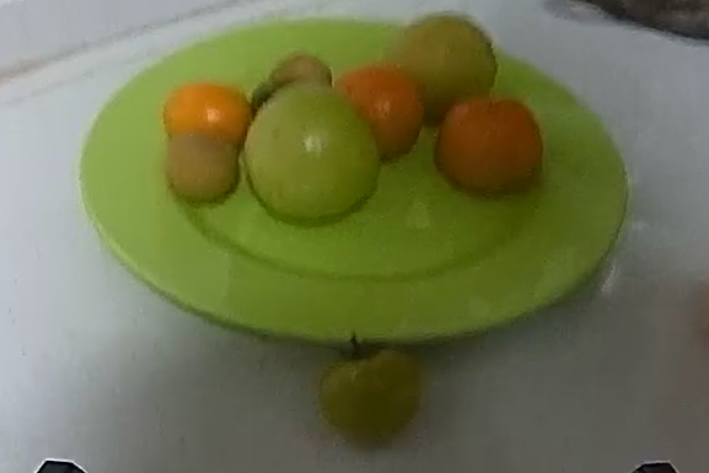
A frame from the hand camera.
Prompt: Measuring horizontal pixel position from the image's left edge, is the green apple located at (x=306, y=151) farther from that edge than the yellow-green fruit located at (x=442, y=52)?
Response: no

Prompt: If someone viewed this photo upside down, would the yellow-green fruit located at (x=442, y=52) look higher than the green apple to them?
Response: no

Prompt: If a scanner bar swept this photo starting at its right side, which would it pass over later, the green apple or the yellow-green fruit located at (x=442, y=52)?
Response: the green apple

